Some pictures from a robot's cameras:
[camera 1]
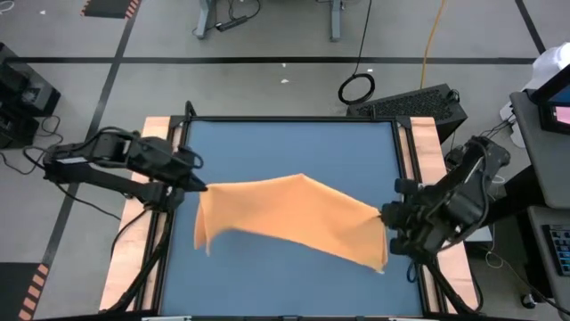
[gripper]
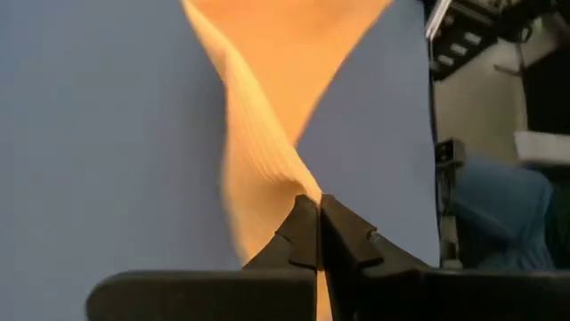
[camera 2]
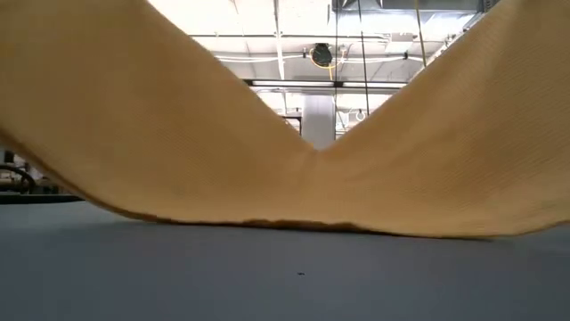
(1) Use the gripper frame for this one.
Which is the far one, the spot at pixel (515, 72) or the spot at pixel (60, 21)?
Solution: the spot at pixel (515, 72)
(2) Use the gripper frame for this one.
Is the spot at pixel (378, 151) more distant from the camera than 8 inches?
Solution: yes
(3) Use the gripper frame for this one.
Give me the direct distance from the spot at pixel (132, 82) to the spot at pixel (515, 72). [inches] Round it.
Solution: approx. 110 inches
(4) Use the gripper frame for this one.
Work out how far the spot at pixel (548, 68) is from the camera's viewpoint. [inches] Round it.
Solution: approx. 81 inches
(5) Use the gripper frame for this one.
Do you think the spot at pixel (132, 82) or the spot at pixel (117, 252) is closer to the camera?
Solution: the spot at pixel (117, 252)
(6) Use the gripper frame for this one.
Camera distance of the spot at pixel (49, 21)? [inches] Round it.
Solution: approx. 15 inches
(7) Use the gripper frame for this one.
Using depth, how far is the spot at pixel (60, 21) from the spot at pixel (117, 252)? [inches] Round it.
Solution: approx. 12 inches
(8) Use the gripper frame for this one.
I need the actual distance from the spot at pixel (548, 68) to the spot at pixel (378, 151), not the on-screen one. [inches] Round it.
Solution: approx. 96 inches
